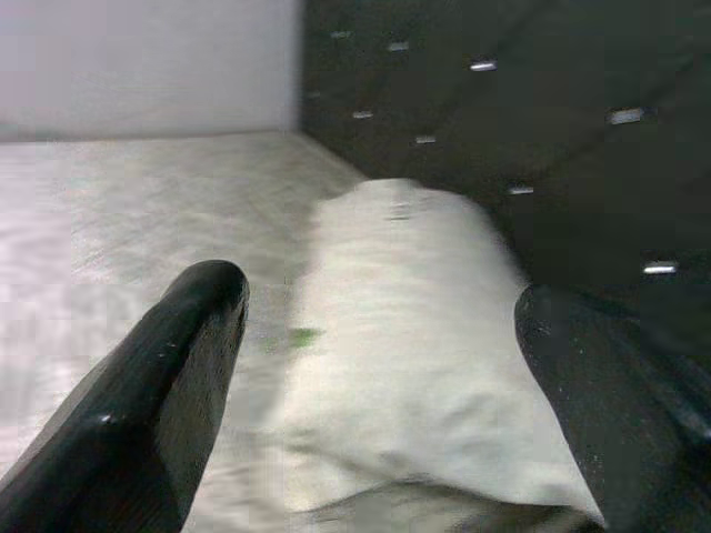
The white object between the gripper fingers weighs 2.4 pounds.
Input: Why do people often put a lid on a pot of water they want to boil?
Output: A lid keeps the heat in, so the water boils faster.
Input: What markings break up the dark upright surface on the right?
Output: Rows of small shiny spots
Input: How far would I have to move to get from the pillow at pixel (412, 366) to the point at (349, 284) in a straight line in mm? Roughly is fine.
Output: 145 mm
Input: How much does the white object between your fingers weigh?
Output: It weighs 2.4 pounds.
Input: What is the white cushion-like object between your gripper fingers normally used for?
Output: Resting your head on
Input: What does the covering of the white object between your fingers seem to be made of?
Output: Fabric
Input: Work out which of the point at (158, 185) and the point at (349, 284) is closer to the camera.
Output: the point at (349, 284)
Input: Checking: how far is the point at (483, 395) from my camera right now in mm? Roughly is fine.
Output: 450 mm
Input: 900 mm — is the pillow at pixel (412, 366) closer than that to the camera?
Output: yes
